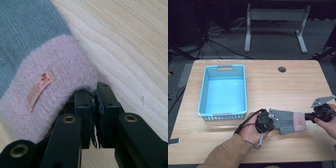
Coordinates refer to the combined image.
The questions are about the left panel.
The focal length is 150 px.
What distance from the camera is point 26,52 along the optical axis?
137mm

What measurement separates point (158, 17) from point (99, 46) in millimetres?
85

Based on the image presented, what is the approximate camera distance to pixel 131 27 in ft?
0.615

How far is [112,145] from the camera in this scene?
0.252 feet

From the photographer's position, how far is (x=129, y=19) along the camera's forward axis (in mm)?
191

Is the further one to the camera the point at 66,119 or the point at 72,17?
the point at 72,17

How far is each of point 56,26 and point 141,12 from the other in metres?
0.112

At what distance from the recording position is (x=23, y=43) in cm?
14.2

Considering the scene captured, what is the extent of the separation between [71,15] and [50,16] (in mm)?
41

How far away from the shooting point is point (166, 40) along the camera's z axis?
7.19 inches

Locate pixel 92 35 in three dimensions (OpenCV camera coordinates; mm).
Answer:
(10, -59, 184)

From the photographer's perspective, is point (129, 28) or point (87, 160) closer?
point (87, 160)

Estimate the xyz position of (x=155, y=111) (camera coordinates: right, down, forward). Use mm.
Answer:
(73, 28, 158)

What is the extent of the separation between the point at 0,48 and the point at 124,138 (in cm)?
14.0

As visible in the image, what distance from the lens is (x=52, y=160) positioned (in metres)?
0.047

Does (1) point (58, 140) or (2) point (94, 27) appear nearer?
(1) point (58, 140)

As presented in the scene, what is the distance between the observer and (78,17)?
19.1 cm
